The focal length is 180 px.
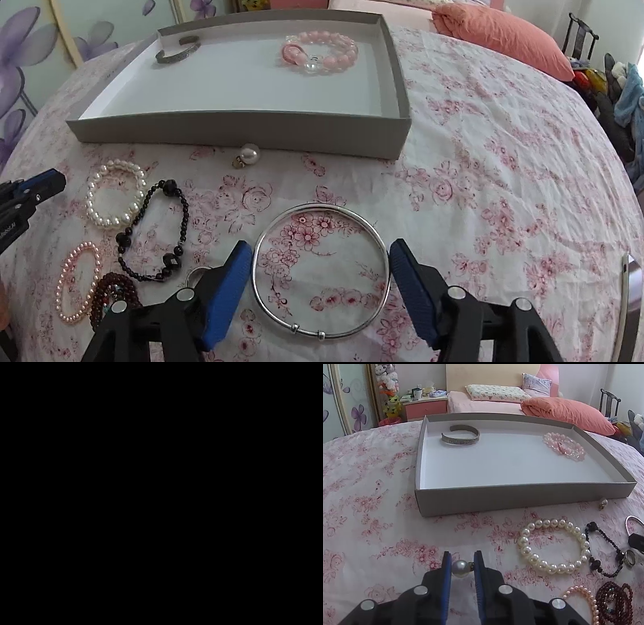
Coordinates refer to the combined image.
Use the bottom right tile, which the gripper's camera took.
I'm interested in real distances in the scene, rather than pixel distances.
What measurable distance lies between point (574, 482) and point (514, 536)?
0.086 meters

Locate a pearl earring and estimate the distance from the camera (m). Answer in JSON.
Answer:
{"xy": [460, 569], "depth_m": 0.111}

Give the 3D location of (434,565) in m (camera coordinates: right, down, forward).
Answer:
(-0.039, 0.057, 0.127)

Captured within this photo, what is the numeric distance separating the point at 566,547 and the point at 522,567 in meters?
0.054

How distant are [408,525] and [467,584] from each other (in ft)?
0.258

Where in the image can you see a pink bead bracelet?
[564, 446]

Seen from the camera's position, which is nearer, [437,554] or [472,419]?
[437,554]

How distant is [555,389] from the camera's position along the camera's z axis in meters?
1.958

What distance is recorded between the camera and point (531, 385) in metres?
1.815

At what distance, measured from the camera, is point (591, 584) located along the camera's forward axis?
0.125 meters

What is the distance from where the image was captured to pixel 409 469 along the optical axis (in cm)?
21.5

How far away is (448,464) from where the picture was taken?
226 millimetres

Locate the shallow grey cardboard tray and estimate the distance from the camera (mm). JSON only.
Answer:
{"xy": [520, 499], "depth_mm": 169}

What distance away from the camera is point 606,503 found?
0.645 ft

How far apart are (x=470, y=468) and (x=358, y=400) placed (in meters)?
1.770

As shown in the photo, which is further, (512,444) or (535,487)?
(512,444)

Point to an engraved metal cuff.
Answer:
[460, 435]

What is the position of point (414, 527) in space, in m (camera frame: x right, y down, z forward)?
(-0.064, 0.030, 0.151)

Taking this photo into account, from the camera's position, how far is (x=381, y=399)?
1557 millimetres

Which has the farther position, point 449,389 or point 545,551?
point 449,389

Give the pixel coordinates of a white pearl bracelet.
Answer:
(554,546)

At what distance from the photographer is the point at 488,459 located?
0.242m

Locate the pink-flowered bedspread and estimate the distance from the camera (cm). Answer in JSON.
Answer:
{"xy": [344, 528], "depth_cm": 13.8}
